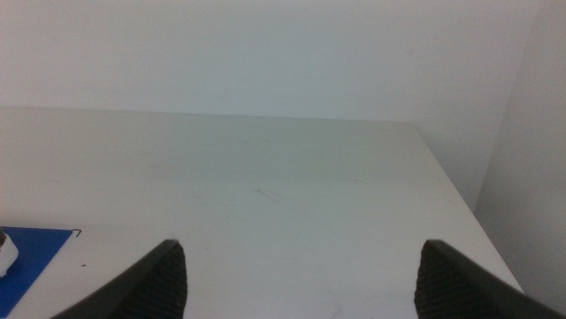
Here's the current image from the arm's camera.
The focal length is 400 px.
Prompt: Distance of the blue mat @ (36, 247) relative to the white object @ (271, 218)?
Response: 8.4 inches

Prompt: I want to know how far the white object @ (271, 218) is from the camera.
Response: 15.9 inches

